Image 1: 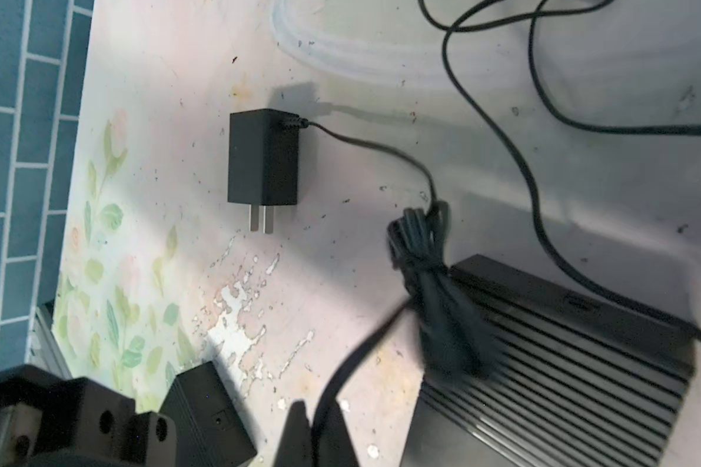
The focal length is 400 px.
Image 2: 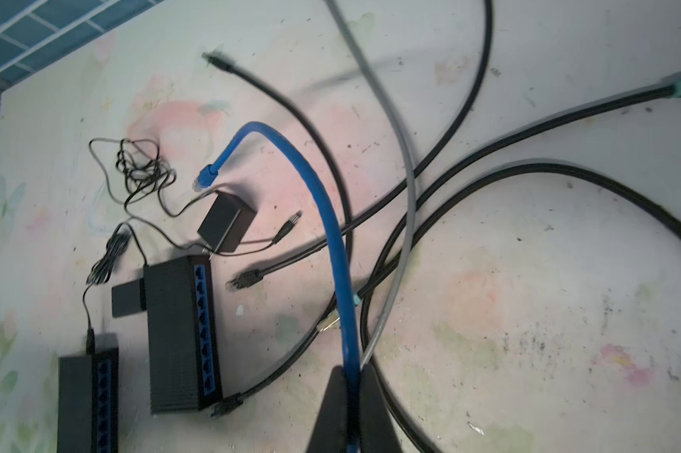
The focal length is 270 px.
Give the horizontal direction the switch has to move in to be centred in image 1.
left
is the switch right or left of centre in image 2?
left
